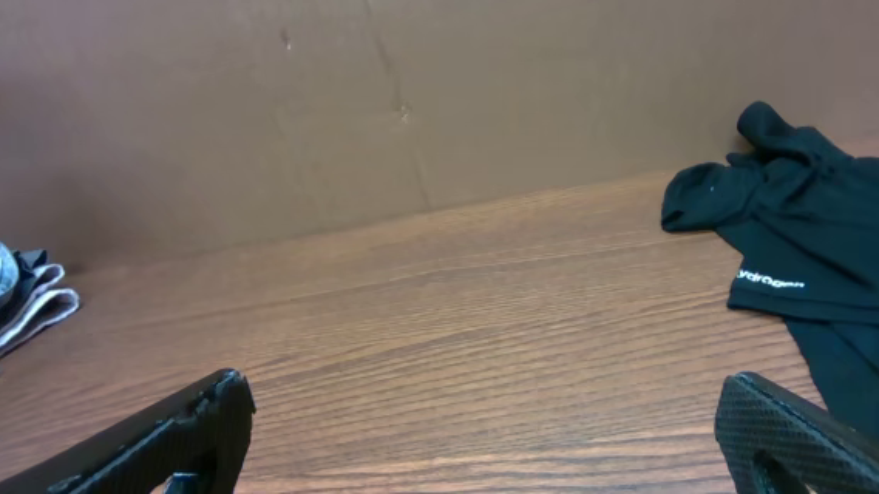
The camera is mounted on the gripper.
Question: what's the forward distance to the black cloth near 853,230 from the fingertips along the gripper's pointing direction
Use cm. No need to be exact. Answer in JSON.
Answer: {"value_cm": 27}

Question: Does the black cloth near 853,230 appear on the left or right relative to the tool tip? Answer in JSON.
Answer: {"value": "right"}

